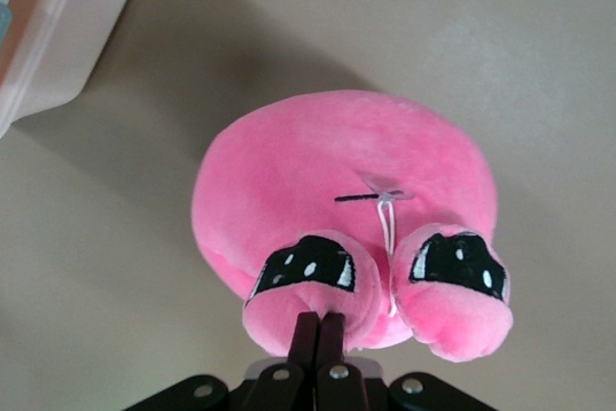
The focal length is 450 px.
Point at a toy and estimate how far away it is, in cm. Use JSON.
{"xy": [349, 185], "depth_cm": 21.6}
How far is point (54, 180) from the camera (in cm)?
51.6
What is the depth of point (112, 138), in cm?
49.6
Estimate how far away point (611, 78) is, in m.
0.438
